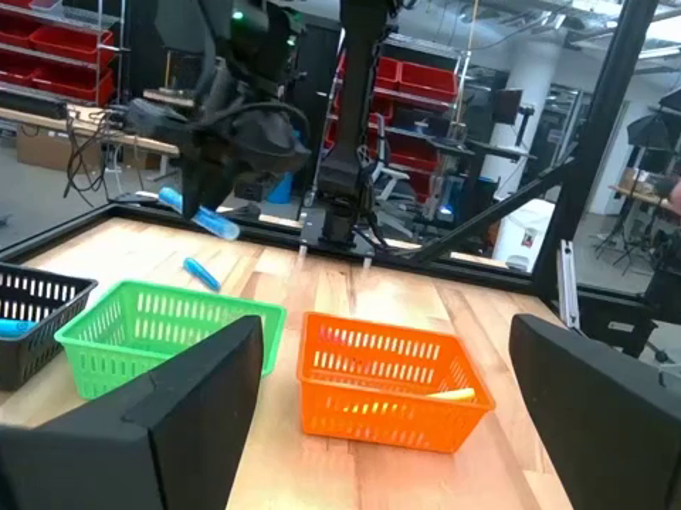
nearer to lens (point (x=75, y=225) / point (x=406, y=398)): point (x=406, y=398)
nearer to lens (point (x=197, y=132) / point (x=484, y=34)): point (x=197, y=132)
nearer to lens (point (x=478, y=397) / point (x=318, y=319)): point (x=478, y=397)
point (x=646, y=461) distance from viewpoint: 64 millimetres
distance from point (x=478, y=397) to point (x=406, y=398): 67 millimetres
